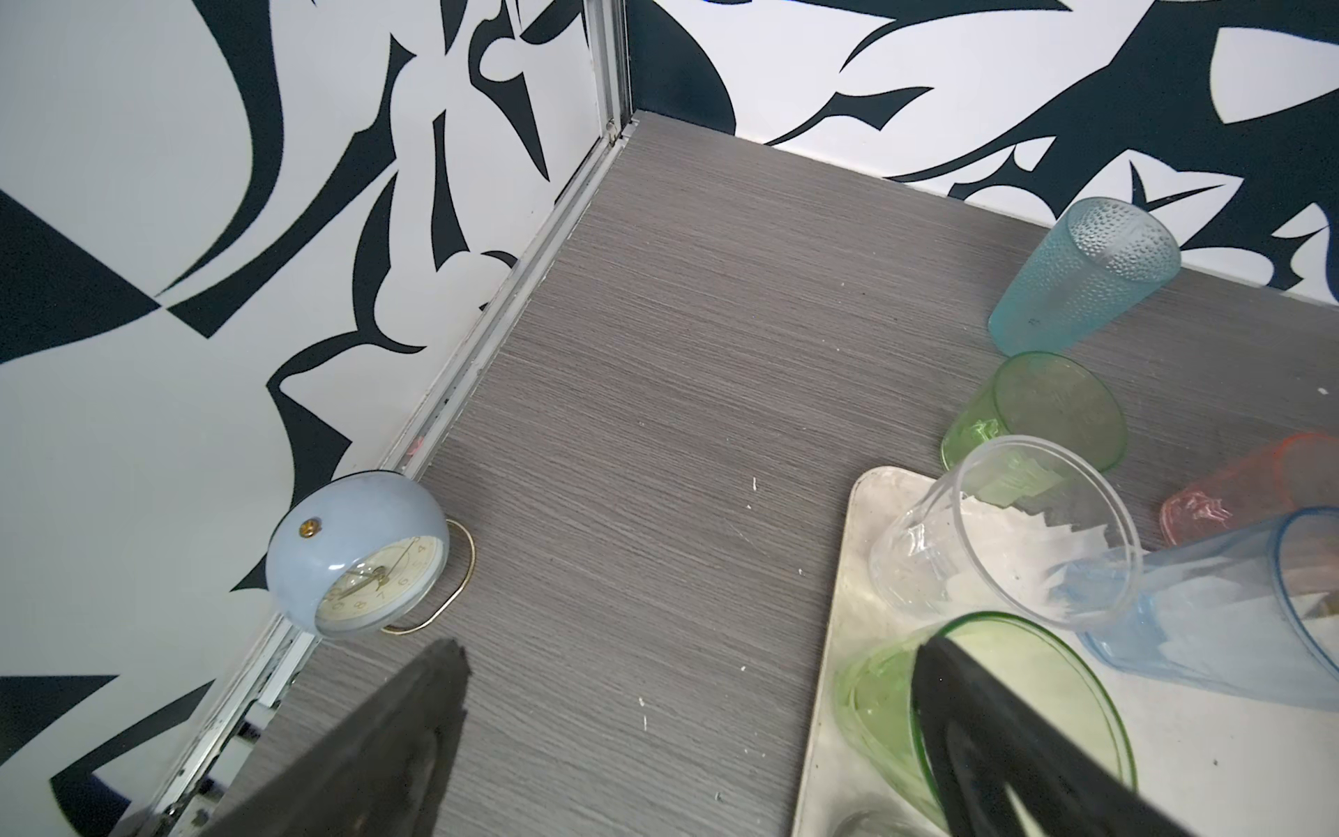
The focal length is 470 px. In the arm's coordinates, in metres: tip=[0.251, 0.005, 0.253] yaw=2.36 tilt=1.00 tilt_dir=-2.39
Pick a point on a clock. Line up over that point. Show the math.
Clock: pixel (360, 545)
Going straight down, the gripper lands at: (664, 685)
Error right in the picture: about -0.164 m
Error up in the picture: about 0.060 m
Picture right, in the arm's axes = (cos(yaw), sin(yaw)) = (cos(2.36), sin(2.36)) = (-0.710, 0.704)
Picture up, in the arm's axes = (-sin(yaw), cos(yaw)) = (-0.704, -0.710)
Move = error right * picture right + error up * picture up = -0.164 * (-0.710, 0.704) + 0.060 * (-0.704, -0.710) = (0.074, -0.158) m
Target = tip + move = (0.251, 0.005) + (0.074, -0.158) = (0.325, -0.153) m
Length of the move = sqrt(0.074^2 + (-0.158)^2) = 0.174 m
Already lined up (within 0.02 m)? 0.174 >= 0.02, so no
